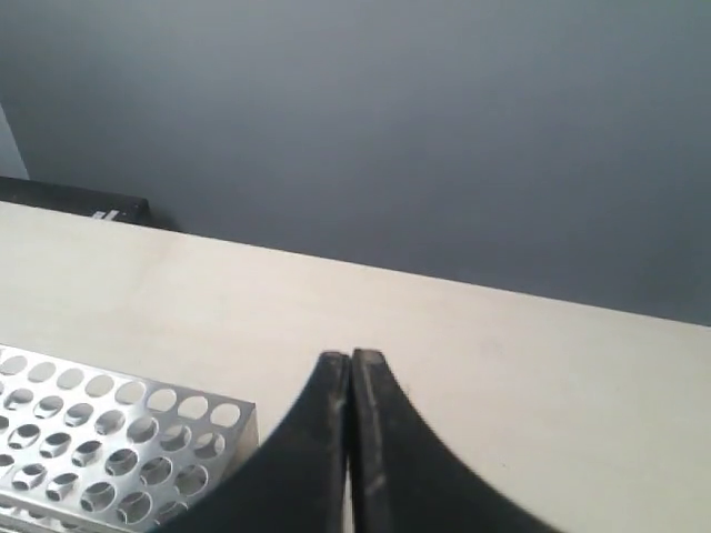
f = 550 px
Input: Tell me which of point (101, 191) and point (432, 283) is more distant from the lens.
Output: point (101, 191)
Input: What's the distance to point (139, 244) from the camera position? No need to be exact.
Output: 28in
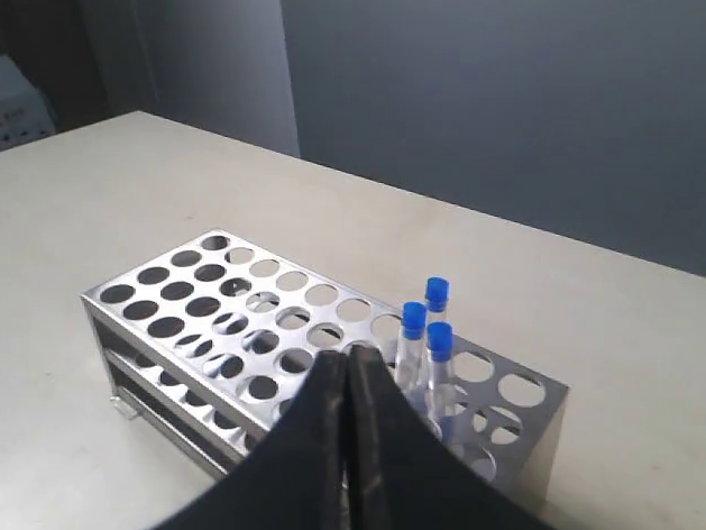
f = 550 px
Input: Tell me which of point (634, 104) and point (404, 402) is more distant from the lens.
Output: point (634, 104)
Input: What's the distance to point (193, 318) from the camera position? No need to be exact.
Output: 13in
